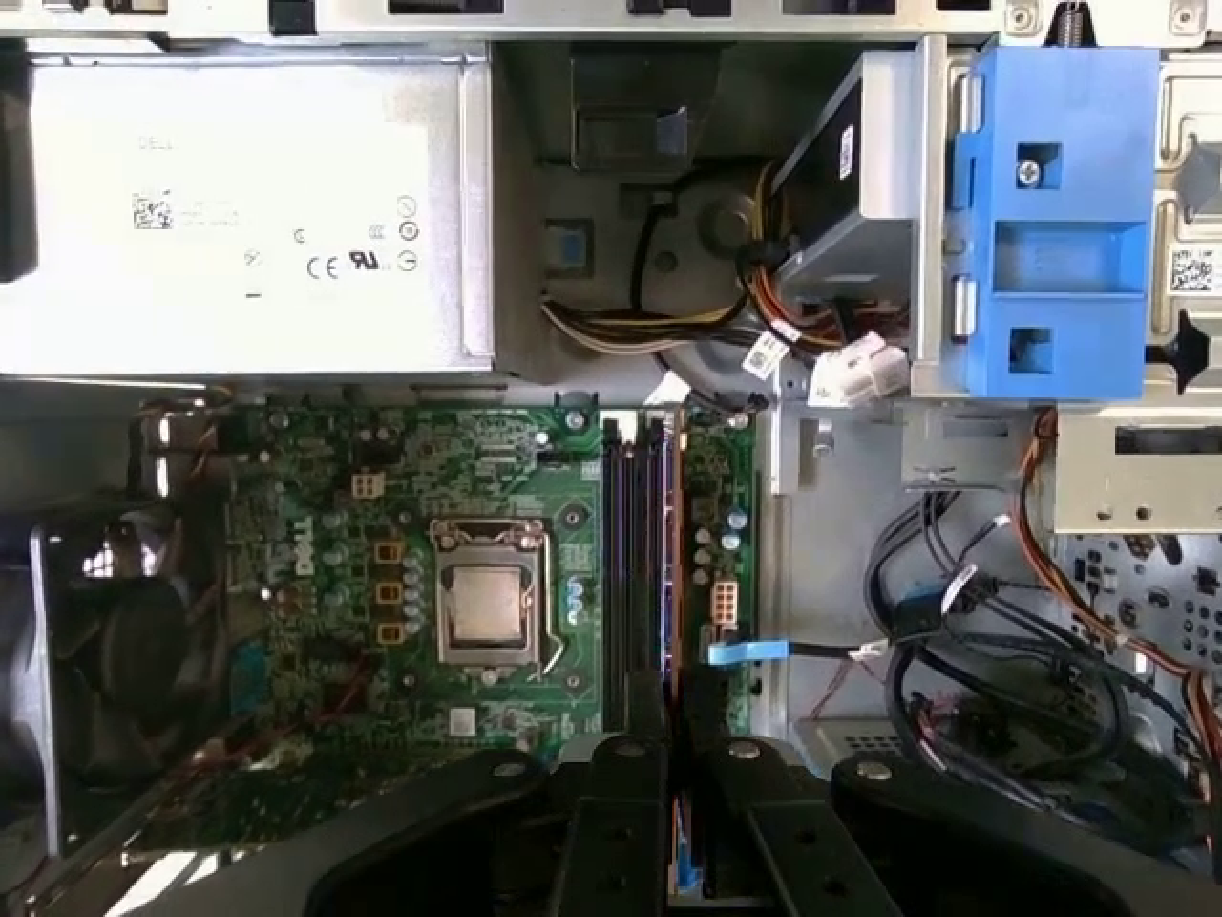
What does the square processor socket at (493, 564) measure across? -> I'd say 4.9 cm.
